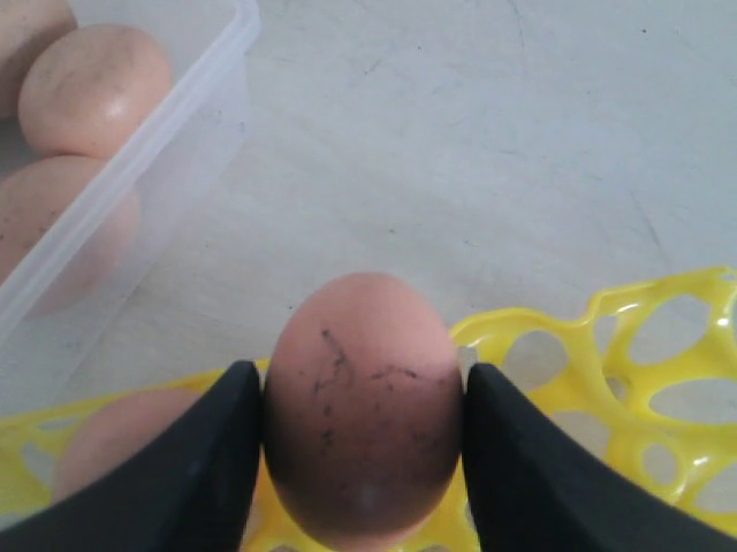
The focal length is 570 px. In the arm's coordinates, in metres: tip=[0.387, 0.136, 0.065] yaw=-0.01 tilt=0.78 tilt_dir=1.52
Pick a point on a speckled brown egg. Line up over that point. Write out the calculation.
Speckled brown egg: at (363, 415)
Spot straight below the gripper: (363, 401)
Gap right in the image ~ -0.002 m
Gap up in the image ~ -0.005 m
Image right, in the arm's axes = (cos(yaw), sin(yaw)) = (cos(-0.01), sin(-0.01)) = (1.000, -0.010)
Image up, in the arm's axes = (-sin(yaw), cos(yaw)) = (0.010, 1.000)
Move = gap right * image right + gap up * image up = -0.002 * (1.000, -0.010) + (-0.005) * (0.010, 1.000) = (-0.002, -0.005) m
Target = tip + move = (0.387, 0.136) + (-0.002, -0.005) = (0.385, 0.131) m
Length of the move = sqrt((-0.002)**2 + (-0.005)**2) = 0.005 m
Lined up already (within 0.02 m)? 0.005 < 0.02, so yes
